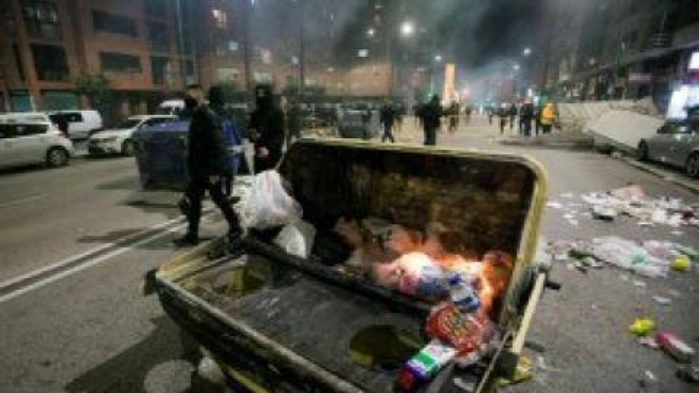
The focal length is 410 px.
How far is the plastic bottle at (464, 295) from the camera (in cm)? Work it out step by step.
Edge pixels: (464, 275), (464, 312)
Actual size ≈ 20.6 cm
Size in the image = 312 - 275 = 37 px
Distance from the camera = focal length · actual size / size in the image = 410 · 20.6 / 37 = 228.3 cm
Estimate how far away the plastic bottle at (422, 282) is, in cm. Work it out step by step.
Edge pixels: (401, 277), (450, 285)
Actual size ≈ 31.0 cm
Size in the image = √((450 - 401)² + (285 - 277)²) = 50 px
Distance from the camera = focal length · actual size / size in the image = 410 · 31.0 / 50 = 254.2 cm
